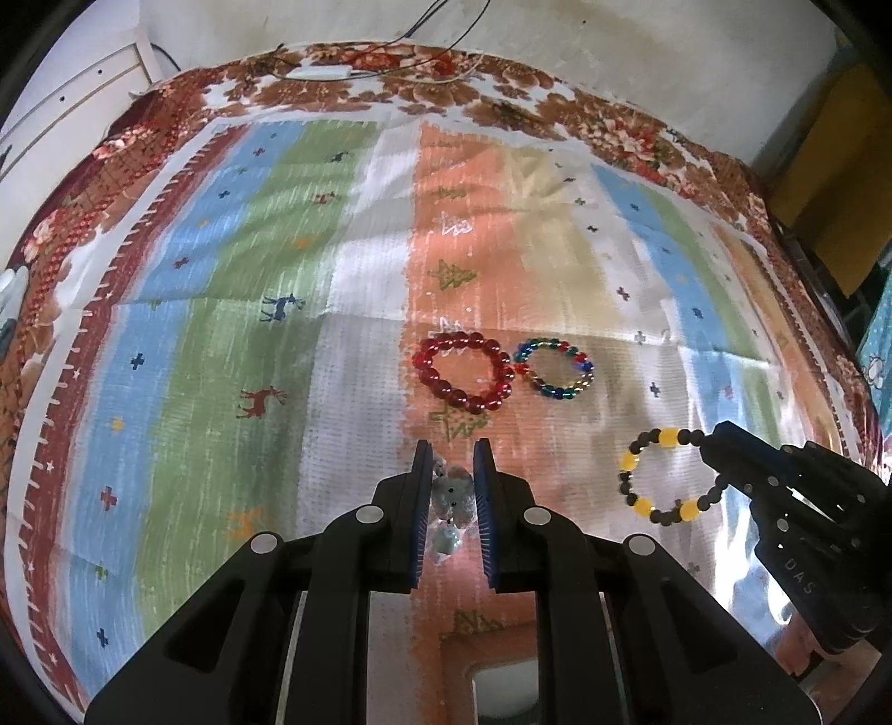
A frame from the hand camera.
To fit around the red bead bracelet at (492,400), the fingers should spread 75 mm.
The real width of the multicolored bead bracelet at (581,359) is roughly 63 mm.
